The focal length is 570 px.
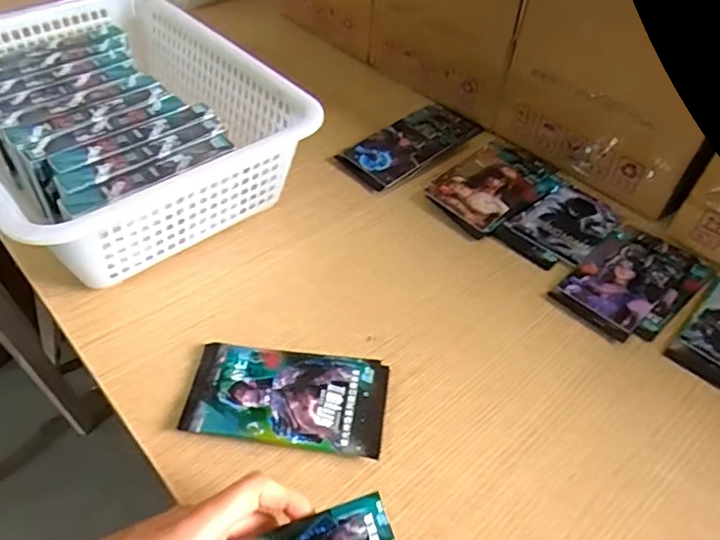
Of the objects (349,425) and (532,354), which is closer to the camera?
(349,425)

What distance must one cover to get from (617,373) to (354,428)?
216 mm

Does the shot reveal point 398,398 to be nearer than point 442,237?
Yes

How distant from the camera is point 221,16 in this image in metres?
0.893

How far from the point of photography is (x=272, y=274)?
50.0cm

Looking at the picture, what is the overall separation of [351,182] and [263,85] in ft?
0.422

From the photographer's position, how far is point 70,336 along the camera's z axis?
1.490 feet

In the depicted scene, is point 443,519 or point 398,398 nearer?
point 443,519

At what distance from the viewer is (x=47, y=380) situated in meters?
1.107

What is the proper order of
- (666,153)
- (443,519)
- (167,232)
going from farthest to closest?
(666,153), (167,232), (443,519)

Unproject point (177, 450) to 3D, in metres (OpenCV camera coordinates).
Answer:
(-0.124, 0.123, 0.389)

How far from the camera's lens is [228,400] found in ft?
1.331

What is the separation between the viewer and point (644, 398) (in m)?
0.436

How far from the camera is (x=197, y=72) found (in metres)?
0.632

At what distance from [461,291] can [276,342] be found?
0.168 m

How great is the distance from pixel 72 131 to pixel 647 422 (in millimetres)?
515

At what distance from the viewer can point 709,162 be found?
49.8 cm

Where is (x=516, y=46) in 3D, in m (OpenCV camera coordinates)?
(0.158, -0.226, 0.578)

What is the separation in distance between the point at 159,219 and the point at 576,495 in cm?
36.2

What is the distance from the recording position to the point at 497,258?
1.734 ft

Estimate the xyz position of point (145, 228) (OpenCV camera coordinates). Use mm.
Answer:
(-167, -32, 445)

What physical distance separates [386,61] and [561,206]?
11.66 inches

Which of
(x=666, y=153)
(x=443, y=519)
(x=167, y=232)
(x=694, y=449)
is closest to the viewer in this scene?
(x=443, y=519)
